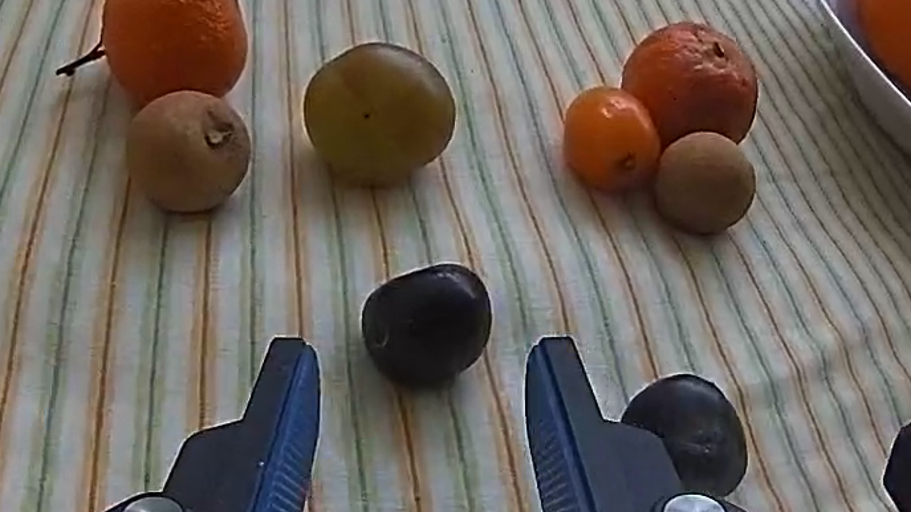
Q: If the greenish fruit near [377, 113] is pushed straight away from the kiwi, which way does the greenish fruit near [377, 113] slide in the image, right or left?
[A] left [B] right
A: A
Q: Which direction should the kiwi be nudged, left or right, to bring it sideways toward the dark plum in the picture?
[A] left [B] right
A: A
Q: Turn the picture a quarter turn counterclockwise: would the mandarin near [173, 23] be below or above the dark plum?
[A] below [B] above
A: A
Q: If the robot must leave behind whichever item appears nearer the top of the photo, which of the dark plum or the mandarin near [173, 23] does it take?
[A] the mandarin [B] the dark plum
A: B
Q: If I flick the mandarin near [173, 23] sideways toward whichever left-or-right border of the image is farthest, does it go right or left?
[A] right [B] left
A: A
